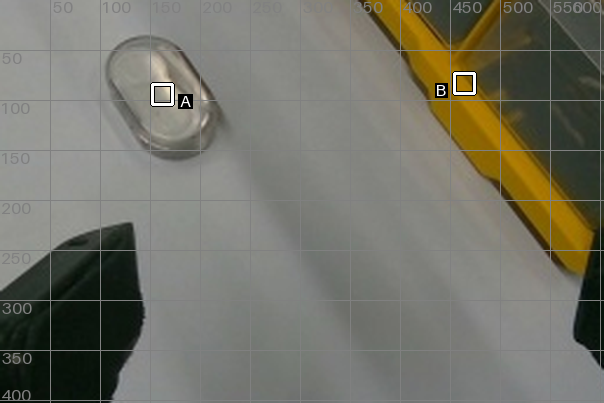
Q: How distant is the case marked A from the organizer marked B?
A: Roughly 16.1 cm.
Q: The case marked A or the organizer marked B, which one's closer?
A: The case.
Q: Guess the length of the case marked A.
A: Roughly 6.6 cm.
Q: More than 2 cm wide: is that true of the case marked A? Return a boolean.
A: True
